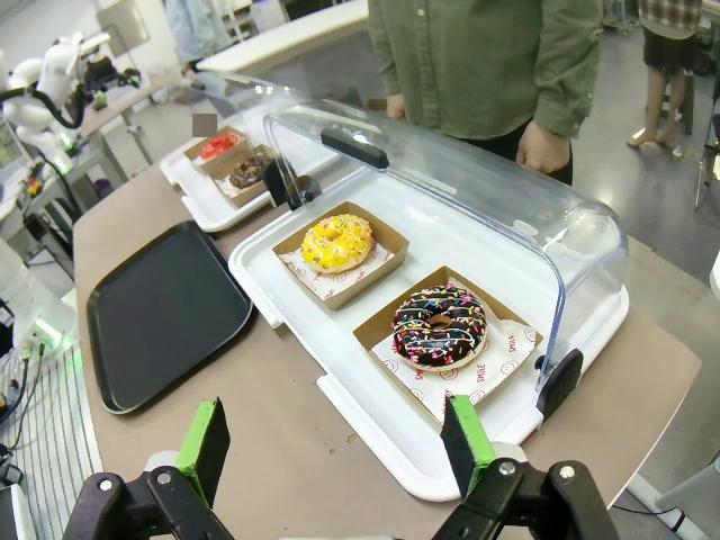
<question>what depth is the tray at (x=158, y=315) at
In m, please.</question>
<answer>0.558 meters</answer>
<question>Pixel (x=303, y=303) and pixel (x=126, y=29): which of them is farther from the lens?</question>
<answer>pixel (x=126, y=29)</answer>
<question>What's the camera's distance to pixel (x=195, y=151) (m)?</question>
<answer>0.892 meters</answer>
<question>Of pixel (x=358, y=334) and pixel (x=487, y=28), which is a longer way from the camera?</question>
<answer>pixel (x=487, y=28)</answer>
